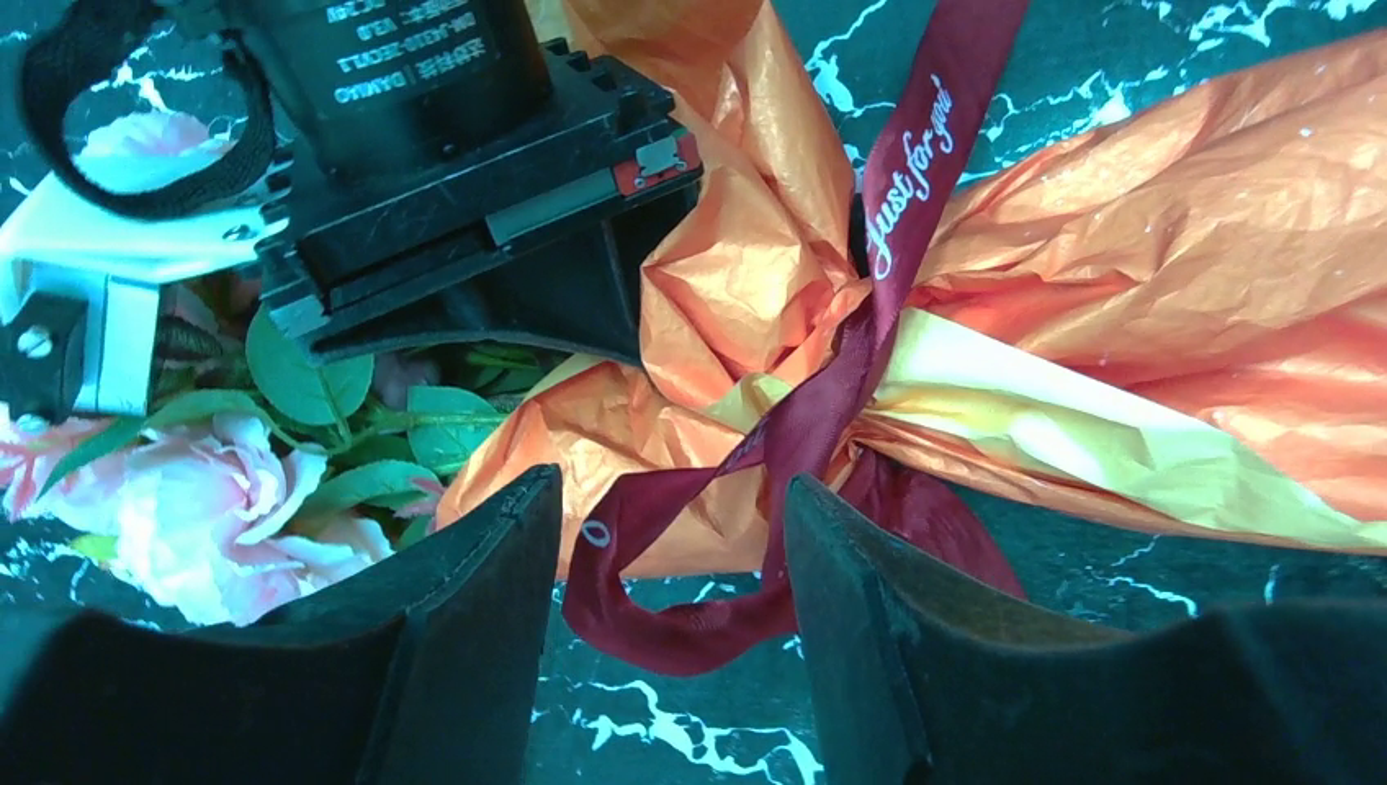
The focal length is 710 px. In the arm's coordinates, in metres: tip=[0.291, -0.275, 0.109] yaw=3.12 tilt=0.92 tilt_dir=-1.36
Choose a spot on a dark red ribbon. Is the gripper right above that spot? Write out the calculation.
Dark red ribbon: at (787, 437)
Going straight down, the gripper lands at: (711, 468)
Offset right in the image ≈ 0.020 m
Offset up in the image ≈ 0.008 m
Image right, in the arm's axes = (cos(yaw), sin(yaw)) = (cos(3.12), sin(3.12)) = (-1.000, 0.022)
Image up, in the arm's axes = (-sin(yaw), cos(yaw)) = (-0.022, -1.000)
Move = offset right × image right + offset up × image up = 0.020 × (-1.000, 0.022) + 0.008 × (-0.022, -1.000) = (-0.020, -0.008) m
New position = tip + move = (0.291, -0.275) + (-0.020, -0.008) = (0.271, -0.283) m
Length of the move = √((-0.020)² + (-0.008)²) = 0.022 m
Lined up (within 0.02 m)? 0.022 ≥ 0.02, so no
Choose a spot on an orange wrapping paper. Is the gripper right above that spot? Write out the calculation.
Orange wrapping paper: at (1158, 254)
Going straight down, the gripper lands at: (711, 468)
Offset right in the image ≈ 0.098 m
Offset up in the image ≈ 0.048 m
Image right, in the arm's axes = (cos(yaw), sin(yaw)) = (cos(3.12), sin(3.12)) = (-1.000, 0.022)
Image up, in the arm's axes = (-sin(yaw), cos(yaw)) = (-0.022, -1.000)
Move = offset right × image right + offset up × image up = 0.098 × (-1.000, 0.022) + 0.048 × (-0.022, -1.000) = (-0.099, -0.046) m
New position = tip + move = (0.291, -0.275) + (-0.099, -0.046) = (0.192, -0.321) m
Length of the move = √((-0.099)² + (-0.046)²) = 0.109 m
Lined up (within 0.02 m)? 0.109 ≥ 0.02, so no
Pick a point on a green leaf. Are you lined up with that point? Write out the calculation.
Green leaf: at (309, 391)
Going straight down, the gripper lands at: (711, 468)
Offset right in the image ≈ -0.111 m
Offset up in the image ≈ 0.021 m
Image right, in the arm's axes = (cos(yaw), sin(yaw)) = (cos(3.12), sin(3.12)) = (-1.000, 0.022)
Image up, in the arm's axes = (-sin(yaw), cos(yaw)) = (-0.022, -1.000)
Move = offset right × image right + offset up × image up = -0.111 × (-1.000, 0.022) + 0.021 × (-0.022, -1.000) = (0.111, -0.023) m
New position = tip + move = (0.291, -0.275) + (0.111, -0.023) = (0.402, -0.298) m
Length of the move = √(0.111² + (-0.023)²) = 0.113 m
Lined up (within 0.02 m)? 0.113 ≥ 0.02, so no
